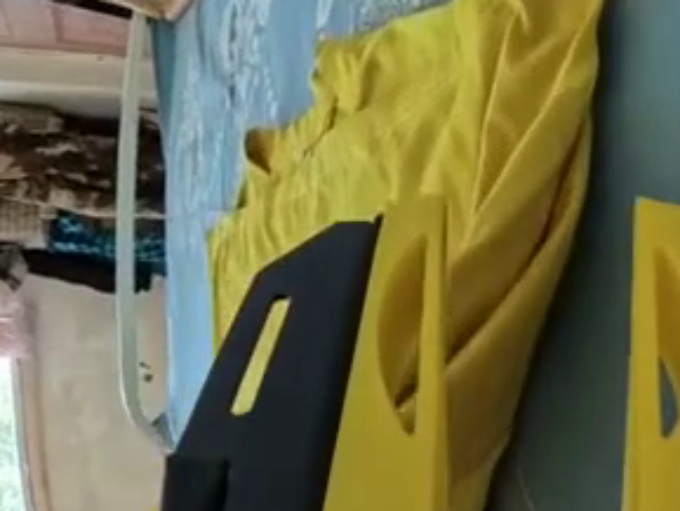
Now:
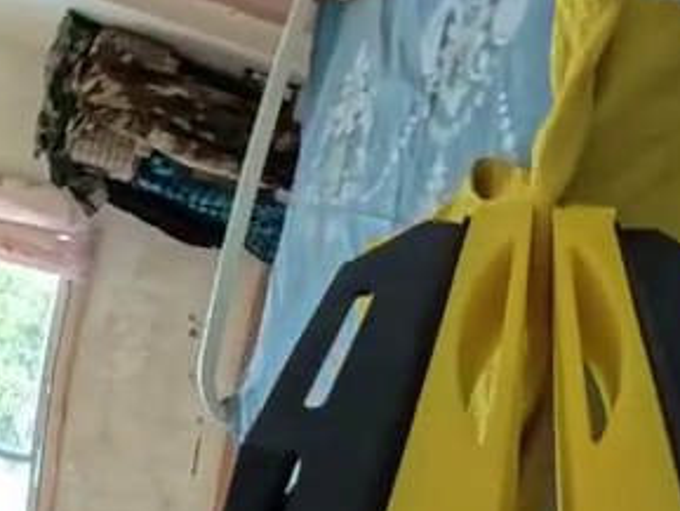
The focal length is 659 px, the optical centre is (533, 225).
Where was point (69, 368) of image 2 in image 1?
[40, 445]
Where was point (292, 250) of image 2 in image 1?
[174, 266]
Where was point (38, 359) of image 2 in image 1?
[15, 446]
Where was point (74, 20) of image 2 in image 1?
out of view
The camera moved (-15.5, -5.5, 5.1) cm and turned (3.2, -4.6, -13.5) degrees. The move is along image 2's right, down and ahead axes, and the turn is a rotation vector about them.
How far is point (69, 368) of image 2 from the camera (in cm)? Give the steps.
Match in image 1: (40, 445)
Lens distortion: too large to triangulate
Depth by eye: about 274.8 cm
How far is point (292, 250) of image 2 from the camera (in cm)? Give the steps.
Match in image 1: (174, 266)
Lens distortion: too large to triangulate
Depth by eye: about 111.8 cm
